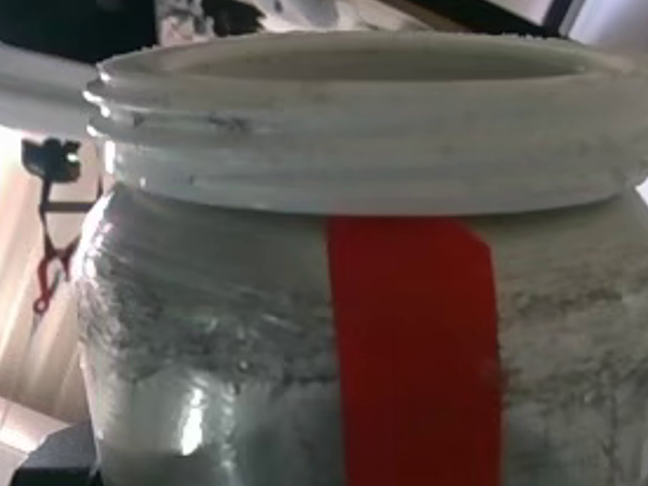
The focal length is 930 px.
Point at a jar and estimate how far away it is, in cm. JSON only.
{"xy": [374, 266], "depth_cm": 6.1}
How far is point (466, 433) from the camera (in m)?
0.06
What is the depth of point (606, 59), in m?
0.07
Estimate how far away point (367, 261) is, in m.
0.06
